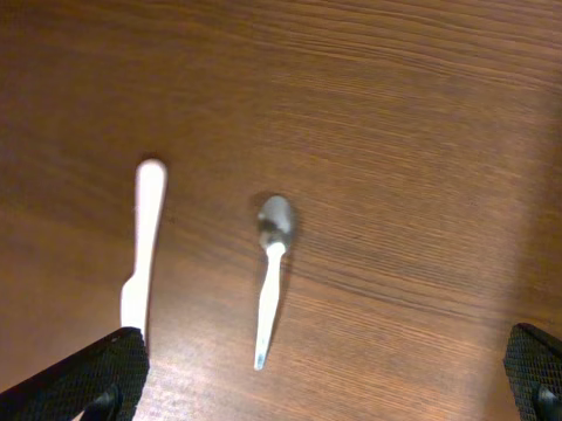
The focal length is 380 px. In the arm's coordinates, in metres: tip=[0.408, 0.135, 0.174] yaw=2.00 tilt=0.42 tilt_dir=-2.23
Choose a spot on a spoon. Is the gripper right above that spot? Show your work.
Spoon: pixel (269, 275)
Going straight down, the gripper lands at: (380, 238)
Gap right in the picture ≈ -0.083 m
Gap up in the picture ≈ -0.031 m
Picture right, in the arm's axes = (cos(yaw), sin(yaw)) = (cos(2.00), sin(2.00)) = (-0.416, 0.909)
Picture up, in the arm's axes = (-sin(yaw), cos(yaw)) = (-0.909, -0.416)
Move = gap right × picture right + gap up × picture up = -0.083 × (-0.416, 0.909) + (-0.031) × (-0.909, -0.416) = (0.063, -0.063) m
New position = tip + move = (0.408, 0.135) + (0.063, -0.063) = (0.471, 0.072) m
Distance to move = √(0.063² + (-0.063)²) = 0.089 m
Lined up (within 0.02 m)? 0.089 ≥ 0.02, so no
